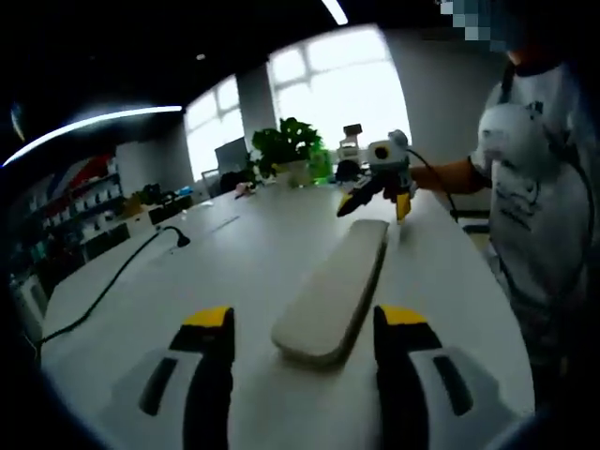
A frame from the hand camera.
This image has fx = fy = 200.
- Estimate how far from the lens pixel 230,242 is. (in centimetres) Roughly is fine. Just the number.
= 40
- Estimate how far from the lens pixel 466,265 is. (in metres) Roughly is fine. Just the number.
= 0.18
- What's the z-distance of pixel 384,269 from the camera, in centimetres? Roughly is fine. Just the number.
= 22
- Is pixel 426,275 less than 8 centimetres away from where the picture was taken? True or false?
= false
